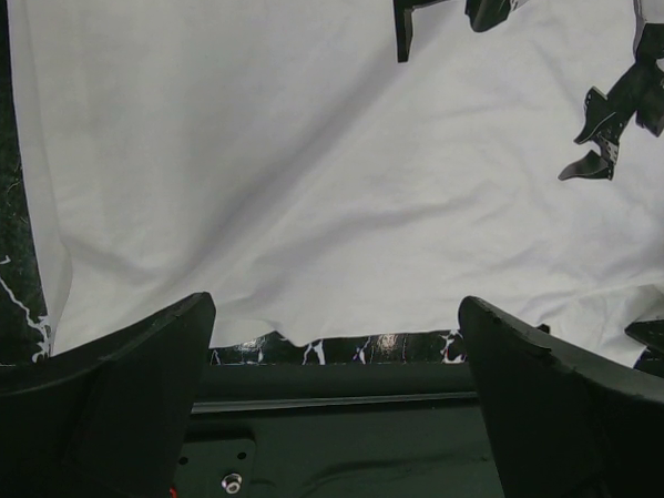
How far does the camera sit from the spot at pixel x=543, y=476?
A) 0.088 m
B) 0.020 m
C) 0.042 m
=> A
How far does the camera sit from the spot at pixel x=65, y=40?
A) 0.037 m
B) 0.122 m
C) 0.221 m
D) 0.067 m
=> C
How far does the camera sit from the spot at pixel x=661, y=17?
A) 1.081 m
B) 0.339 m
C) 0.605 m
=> B
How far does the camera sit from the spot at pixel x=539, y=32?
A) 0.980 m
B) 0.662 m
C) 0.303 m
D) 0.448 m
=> C
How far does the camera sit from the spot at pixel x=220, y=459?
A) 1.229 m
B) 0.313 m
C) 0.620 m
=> B
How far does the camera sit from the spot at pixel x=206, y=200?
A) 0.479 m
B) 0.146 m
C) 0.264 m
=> C
